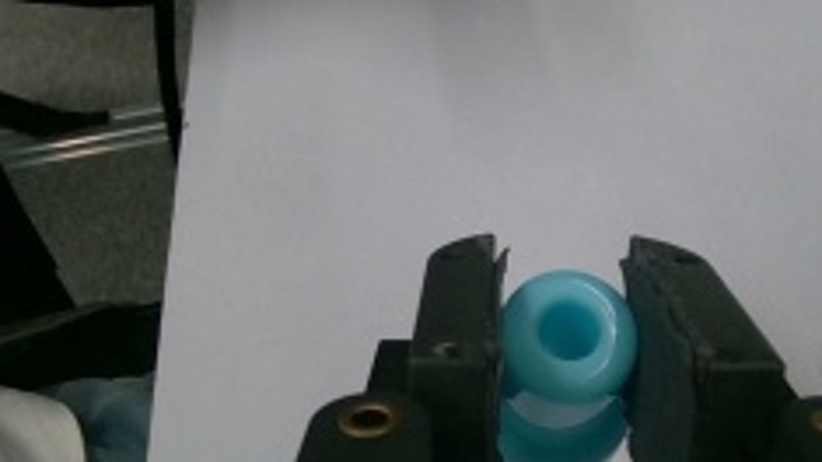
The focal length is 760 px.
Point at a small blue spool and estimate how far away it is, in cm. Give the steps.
Location: (564, 316)
Edges: (568, 271), (568, 404)
Size in pixels = 404 − 271 = 133 px
Physical size ≈ 1.8 cm
Depth = focal length × physical size / size in pixels = 760 × 1.8 / 133 = 10.3 cm
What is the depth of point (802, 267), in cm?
22.8
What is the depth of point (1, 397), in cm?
35.0
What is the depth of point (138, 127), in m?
1.20
